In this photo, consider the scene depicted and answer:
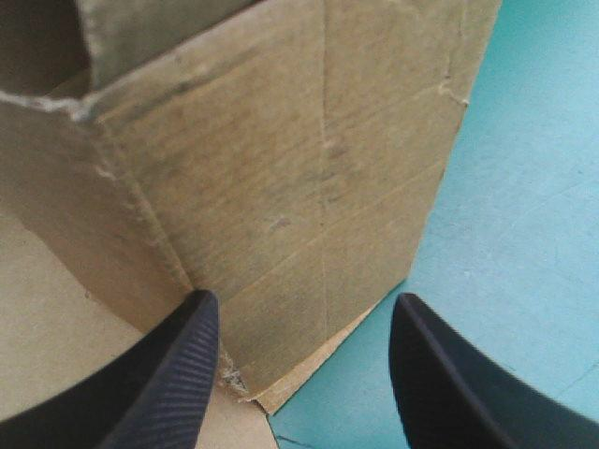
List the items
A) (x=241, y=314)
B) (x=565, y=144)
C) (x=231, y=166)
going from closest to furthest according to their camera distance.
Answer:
(x=231, y=166) < (x=241, y=314) < (x=565, y=144)

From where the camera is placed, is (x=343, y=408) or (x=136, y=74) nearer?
(x=136, y=74)

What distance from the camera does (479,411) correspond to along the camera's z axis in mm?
70

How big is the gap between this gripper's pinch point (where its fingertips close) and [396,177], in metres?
0.06

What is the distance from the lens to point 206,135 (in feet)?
0.29

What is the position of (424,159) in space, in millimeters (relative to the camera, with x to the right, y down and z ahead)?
(43, -15, 158)

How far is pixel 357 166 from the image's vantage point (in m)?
0.13

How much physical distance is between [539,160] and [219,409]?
21.9 centimetres

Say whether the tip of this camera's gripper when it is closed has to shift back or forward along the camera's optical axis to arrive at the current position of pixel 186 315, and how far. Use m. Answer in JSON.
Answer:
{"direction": "back", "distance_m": 0.021}

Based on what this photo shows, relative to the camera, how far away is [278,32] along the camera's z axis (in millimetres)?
84

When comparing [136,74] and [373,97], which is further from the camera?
[373,97]

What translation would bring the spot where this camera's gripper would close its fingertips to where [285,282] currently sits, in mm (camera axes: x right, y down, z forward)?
(-5, -6, 28)

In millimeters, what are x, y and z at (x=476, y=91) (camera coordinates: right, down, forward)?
(113, -71, 294)

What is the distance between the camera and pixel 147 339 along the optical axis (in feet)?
0.30

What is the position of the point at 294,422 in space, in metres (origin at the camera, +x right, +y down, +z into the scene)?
(-0.002, 0.101, 0.215)

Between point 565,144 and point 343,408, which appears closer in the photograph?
point 343,408

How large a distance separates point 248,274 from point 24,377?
178 mm

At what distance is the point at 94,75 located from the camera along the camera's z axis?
7.0 cm

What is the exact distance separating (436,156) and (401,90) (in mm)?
51

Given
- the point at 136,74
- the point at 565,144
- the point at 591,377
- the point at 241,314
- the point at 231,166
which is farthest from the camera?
the point at 565,144

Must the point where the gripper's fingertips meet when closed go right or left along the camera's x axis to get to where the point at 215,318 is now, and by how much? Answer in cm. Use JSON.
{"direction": "left", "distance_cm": 2.2}

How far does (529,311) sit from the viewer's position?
229mm

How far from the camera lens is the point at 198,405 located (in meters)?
0.10

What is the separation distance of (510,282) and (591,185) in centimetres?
7.6

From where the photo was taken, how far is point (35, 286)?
0.856ft

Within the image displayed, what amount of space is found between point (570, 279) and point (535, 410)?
0.633 ft

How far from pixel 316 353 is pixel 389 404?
4.0cm
